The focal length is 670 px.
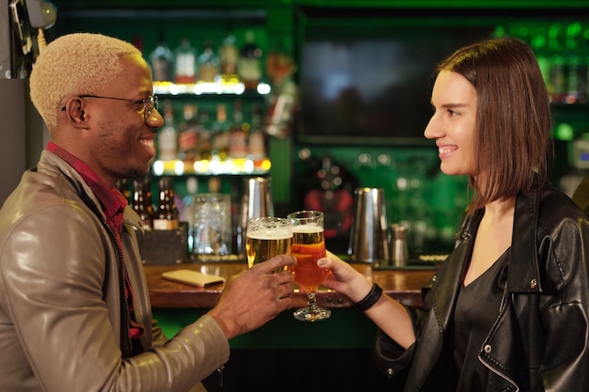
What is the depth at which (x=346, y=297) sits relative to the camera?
84.3 inches

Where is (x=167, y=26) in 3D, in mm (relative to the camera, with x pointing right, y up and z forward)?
(-1072, 1425, 5668)

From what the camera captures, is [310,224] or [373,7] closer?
[310,224]

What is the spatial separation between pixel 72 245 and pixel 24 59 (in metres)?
1.19

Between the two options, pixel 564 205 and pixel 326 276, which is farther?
pixel 326 276

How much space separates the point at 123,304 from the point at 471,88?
1033 mm

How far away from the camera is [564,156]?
16.7 feet

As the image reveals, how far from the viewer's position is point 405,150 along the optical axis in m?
5.54

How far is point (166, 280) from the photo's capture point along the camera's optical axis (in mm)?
2377

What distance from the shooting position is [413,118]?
17.9ft

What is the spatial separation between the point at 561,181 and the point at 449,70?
3.54 metres

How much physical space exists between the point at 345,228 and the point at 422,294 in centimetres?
319

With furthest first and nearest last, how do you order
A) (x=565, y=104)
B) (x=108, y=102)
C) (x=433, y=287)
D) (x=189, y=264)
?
1. (x=565, y=104)
2. (x=189, y=264)
3. (x=433, y=287)
4. (x=108, y=102)

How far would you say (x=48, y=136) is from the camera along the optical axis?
225 cm

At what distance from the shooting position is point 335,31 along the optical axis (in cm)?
543

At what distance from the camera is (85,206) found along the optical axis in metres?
1.48

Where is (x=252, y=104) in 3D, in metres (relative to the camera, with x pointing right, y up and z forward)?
(-0.35, 0.75, 5.56)

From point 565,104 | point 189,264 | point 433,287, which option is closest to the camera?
point 433,287

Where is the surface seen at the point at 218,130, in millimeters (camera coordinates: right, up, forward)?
(-609, 530, 5422)

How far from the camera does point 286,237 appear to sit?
1.79m

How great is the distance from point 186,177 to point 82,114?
145 inches

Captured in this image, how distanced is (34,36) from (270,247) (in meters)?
1.25
